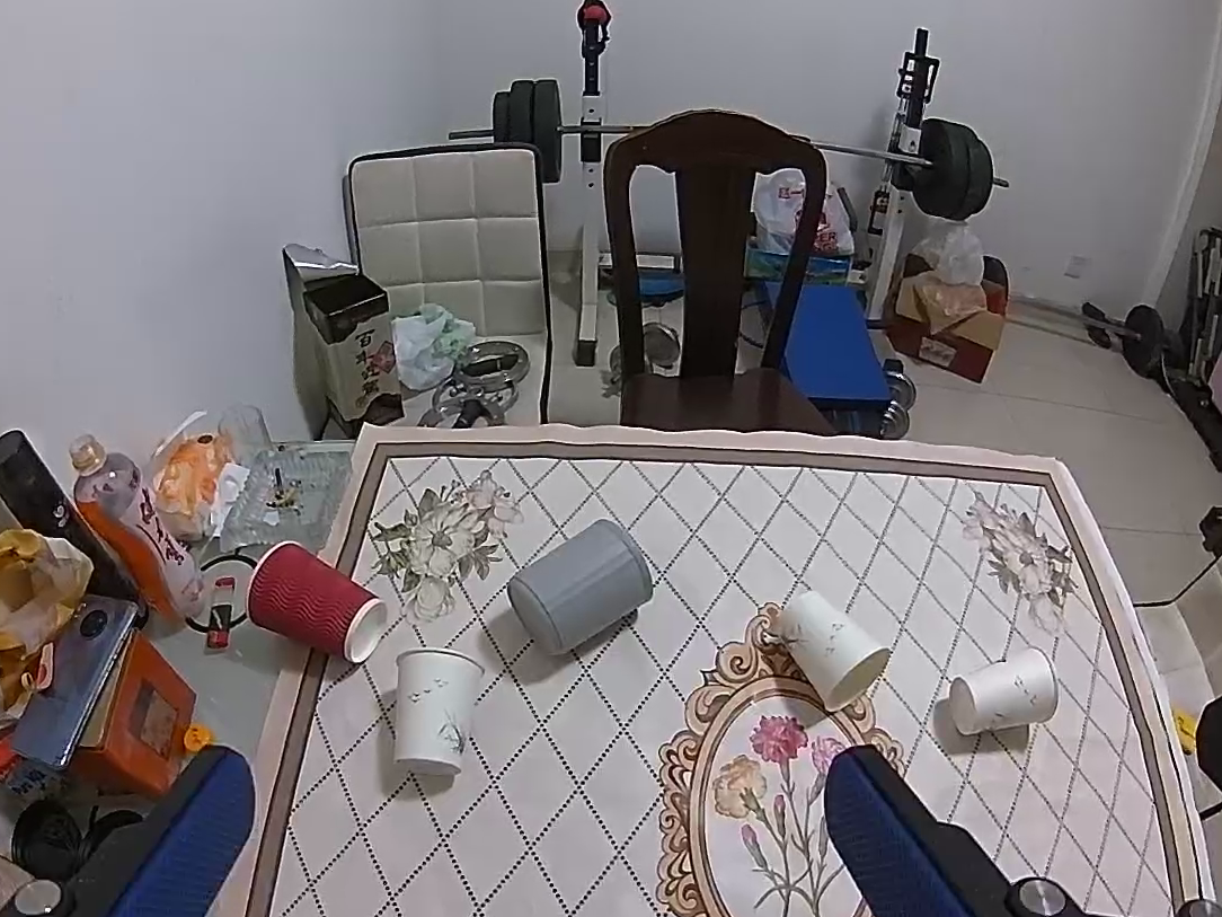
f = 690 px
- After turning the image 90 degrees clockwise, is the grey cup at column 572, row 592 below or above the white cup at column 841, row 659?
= above
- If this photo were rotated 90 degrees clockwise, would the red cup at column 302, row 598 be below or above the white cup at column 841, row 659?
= above
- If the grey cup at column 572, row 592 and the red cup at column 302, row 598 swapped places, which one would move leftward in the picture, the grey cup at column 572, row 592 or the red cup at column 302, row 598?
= the grey cup
